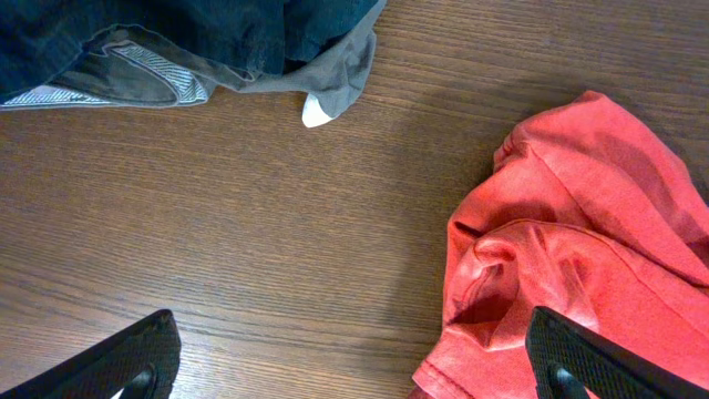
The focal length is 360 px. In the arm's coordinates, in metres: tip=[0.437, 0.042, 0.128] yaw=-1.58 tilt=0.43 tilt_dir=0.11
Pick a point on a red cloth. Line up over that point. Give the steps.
Red cloth: pixel (579, 228)
Spot straight below the gripper: (365, 246)
Offset right in the picture ~ 0.111 m
Offset up in the picture ~ 0.017 m
Picture right, in the arm's axes = (cos(yaw), sin(yaw)) = (cos(-1.58), sin(-1.58)) = (-0.009, -1.000)
Picture up, in the arm's axes = (-sin(yaw), cos(yaw)) = (1.000, -0.009)
Move = offset right * picture right + offset up * picture up = 0.111 * (-0.009, -1.000) + 0.017 * (1.000, -0.009) = (0.016, -0.111) m
Target = tip + move = (0.437, 0.042) + (0.016, -0.111) = (0.453, -0.069) m
Length of the move = sqrt(0.016**2 + (-0.111)**2) = 0.112 m
Already lined up (within 0.02 m)? 0.112 >= 0.02, so no
